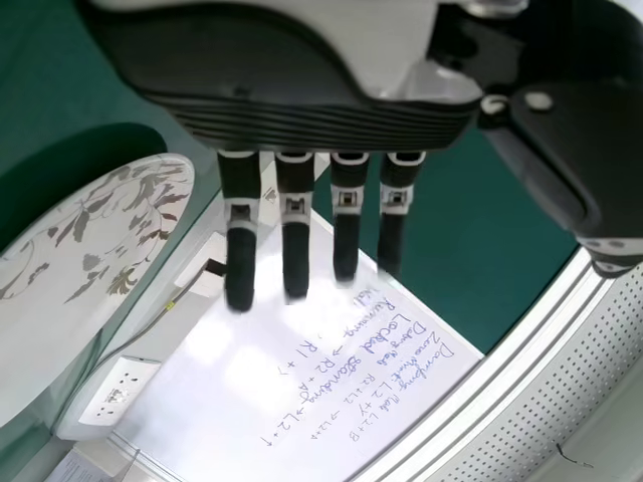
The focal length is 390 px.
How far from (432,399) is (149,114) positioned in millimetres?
674

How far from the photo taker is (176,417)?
26.40 inches

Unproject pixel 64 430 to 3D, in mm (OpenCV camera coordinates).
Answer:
(-497, 374, 560)

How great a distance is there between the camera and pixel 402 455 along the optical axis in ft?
2.238

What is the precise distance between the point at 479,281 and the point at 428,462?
0.392 meters

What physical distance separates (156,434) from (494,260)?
28.91 inches

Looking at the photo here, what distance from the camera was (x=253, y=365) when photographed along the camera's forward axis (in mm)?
653

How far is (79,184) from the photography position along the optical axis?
0.612 ft

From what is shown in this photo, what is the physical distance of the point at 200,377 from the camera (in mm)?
653

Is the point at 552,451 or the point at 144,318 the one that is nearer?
the point at 144,318

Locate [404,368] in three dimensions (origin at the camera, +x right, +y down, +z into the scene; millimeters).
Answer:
(131, 247, 661)

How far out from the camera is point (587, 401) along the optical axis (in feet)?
2.324

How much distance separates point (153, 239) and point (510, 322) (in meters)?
0.593

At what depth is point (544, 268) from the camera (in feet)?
2.037

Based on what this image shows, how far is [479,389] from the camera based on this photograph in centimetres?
65.7
